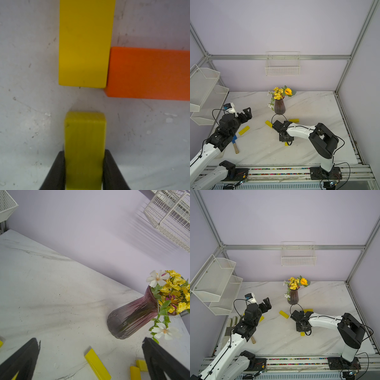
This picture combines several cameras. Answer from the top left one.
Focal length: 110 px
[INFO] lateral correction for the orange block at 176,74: right
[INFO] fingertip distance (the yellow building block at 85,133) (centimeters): 3.1
